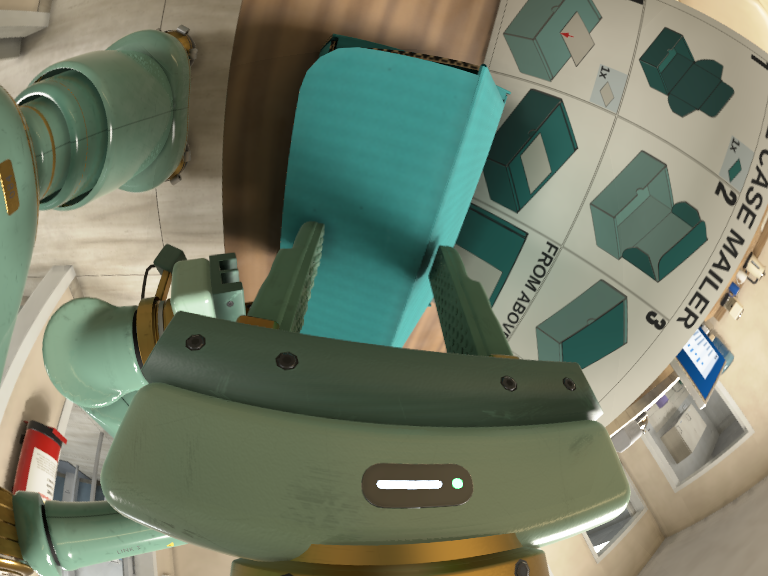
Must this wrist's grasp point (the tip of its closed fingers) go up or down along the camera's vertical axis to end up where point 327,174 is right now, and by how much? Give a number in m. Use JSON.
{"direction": "up", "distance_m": 0.032}

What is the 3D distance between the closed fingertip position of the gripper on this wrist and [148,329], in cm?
15.6

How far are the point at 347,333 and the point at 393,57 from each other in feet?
0.473

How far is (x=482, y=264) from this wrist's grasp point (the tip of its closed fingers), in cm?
19.9

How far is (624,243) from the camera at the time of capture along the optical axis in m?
0.208

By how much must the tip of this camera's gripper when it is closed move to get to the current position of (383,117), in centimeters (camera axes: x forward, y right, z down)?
(-4.2, 0.2, -5.0)

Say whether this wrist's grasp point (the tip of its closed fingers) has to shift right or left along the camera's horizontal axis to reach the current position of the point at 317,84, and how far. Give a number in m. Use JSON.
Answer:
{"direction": "left", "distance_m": 0.026}

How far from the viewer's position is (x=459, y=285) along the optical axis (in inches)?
4.81

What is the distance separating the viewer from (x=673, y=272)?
0.590 feet

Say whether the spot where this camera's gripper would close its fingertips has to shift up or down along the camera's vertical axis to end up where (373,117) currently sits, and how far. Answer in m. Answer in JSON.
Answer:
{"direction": "up", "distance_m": 0.051}

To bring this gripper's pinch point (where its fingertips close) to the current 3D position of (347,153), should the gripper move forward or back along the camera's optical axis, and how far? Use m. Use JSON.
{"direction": "back", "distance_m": 0.030}

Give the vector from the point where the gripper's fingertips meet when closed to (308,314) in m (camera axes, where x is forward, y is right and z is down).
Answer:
(0.024, -0.042, 0.034)

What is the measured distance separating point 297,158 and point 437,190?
0.065m

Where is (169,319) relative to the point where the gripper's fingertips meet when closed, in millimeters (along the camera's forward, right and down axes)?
(15, -139, 39)

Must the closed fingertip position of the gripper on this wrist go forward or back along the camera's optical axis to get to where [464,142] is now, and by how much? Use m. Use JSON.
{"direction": "back", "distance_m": 0.040}

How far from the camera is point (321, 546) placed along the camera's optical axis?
1.22 inches

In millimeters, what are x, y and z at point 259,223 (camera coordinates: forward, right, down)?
(287, -126, -65)

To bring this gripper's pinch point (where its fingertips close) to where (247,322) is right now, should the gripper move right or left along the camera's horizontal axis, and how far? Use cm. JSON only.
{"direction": "left", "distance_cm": 3.4}

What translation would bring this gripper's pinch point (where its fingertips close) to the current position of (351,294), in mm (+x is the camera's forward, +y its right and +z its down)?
(9, -15, 22)

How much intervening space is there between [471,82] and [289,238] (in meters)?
0.113
